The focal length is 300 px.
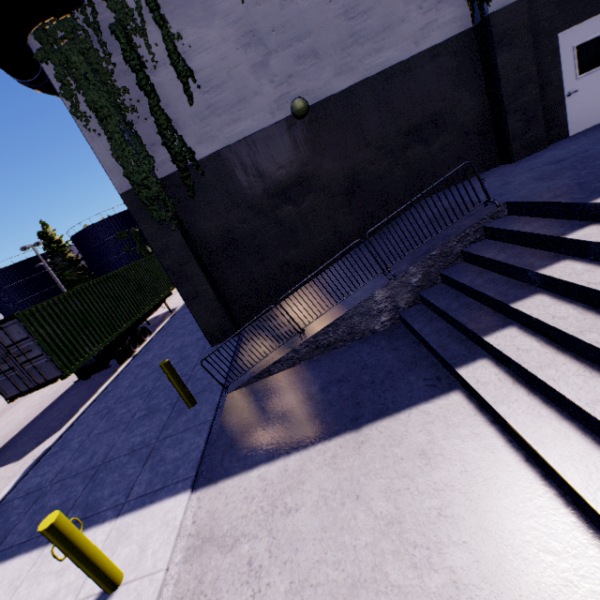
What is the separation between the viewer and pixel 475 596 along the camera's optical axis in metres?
2.28

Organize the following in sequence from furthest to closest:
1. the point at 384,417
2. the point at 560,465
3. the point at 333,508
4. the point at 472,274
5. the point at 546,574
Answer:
the point at 472,274 > the point at 384,417 > the point at 333,508 > the point at 560,465 > the point at 546,574

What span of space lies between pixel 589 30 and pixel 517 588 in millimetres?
11734

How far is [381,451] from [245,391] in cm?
337

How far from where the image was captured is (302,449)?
4.26 m

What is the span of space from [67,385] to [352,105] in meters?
15.8

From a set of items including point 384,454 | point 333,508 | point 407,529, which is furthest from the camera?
point 384,454

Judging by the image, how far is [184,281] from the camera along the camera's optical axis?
871cm

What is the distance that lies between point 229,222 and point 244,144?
211 cm

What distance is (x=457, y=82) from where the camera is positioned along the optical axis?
7.90 m

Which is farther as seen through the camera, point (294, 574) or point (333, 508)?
point (333, 508)

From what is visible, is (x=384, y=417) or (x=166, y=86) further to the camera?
(x=166, y=86)

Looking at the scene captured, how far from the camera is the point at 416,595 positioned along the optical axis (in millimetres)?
2416

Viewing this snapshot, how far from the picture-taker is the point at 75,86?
706cm

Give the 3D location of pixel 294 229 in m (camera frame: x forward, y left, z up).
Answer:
(8.89, 0.15, 2.10)

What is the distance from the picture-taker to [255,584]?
297 cm

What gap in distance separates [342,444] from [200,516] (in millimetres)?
2104

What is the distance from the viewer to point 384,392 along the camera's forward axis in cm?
460

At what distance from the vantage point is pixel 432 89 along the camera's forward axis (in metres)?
7.93

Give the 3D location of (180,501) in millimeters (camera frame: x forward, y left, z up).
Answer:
(4289, 1709, -2875)

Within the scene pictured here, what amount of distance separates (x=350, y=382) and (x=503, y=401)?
2296 mm

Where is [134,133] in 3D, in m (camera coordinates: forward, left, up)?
(7.38, 4.07, 4.09)

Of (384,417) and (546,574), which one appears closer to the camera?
(546,574)
